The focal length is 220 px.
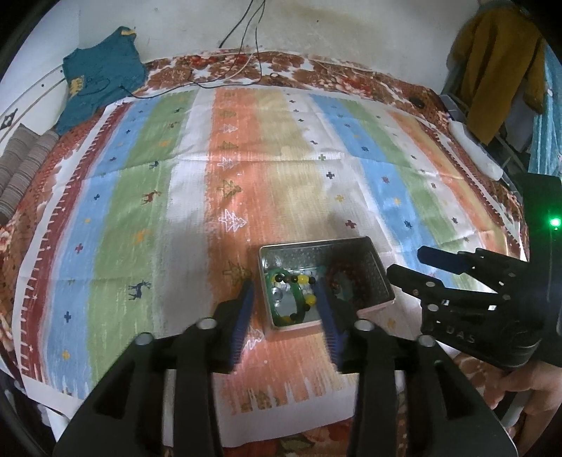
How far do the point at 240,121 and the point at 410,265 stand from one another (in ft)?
1.581

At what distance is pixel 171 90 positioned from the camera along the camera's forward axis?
21.45 inches

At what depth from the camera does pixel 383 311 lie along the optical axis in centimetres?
26.3

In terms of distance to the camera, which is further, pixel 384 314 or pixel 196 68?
pixel 196 68

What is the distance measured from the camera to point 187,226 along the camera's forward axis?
0.290m

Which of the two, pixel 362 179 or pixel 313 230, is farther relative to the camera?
pixel 362 179

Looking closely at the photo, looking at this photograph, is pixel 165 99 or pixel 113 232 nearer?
pixel 113 232

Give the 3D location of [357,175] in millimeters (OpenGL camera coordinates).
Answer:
(148, 115, -417)

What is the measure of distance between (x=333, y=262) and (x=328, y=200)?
13.1 cm

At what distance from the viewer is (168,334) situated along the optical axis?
204 mm

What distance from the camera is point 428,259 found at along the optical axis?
17.9 centimetres

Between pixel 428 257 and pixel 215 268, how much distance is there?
24.5 centimetres

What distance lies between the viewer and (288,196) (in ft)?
1.187

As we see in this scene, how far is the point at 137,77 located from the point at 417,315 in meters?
1.095

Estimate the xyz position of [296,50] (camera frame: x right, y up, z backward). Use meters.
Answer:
(0.056, 0.870, -0.762)

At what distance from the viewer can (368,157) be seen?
47.3cm

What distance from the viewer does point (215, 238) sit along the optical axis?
0.288 metres

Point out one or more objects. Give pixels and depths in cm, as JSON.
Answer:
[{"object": "striped woven cloth", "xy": [141, 218], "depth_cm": 28.4}, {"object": "rectangular silver metal tin", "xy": [372, 265], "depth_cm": 24.7}]
